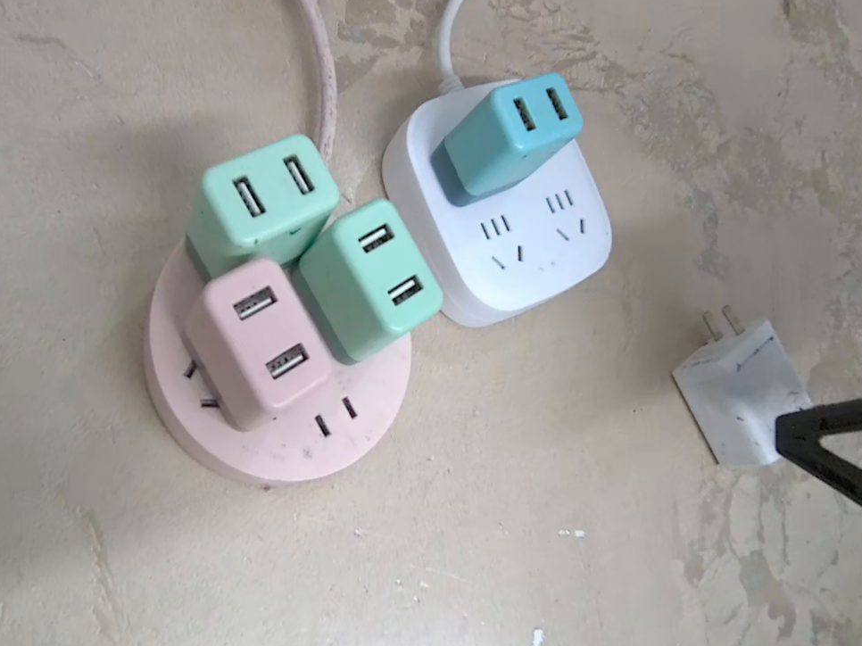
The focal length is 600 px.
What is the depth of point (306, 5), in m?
0.268
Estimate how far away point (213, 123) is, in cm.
26.0
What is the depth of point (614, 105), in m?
0.359
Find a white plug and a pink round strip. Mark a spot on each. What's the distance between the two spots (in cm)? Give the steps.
White plug: pixel (737, 389), depth ≈ 30.5 cm
Pink round strip: pixel (269, 451), depth ≈ 21.1 cm
Gap in the image plane ≈ 22.7 cm
Depth gap = 30.5 - 21.1 = 9.4 cm
Total distance = sqrt(gap in the image plane^2 + depth gap^2) = sqrt(22.7^2 + 9.4^2) = 24.6 cm
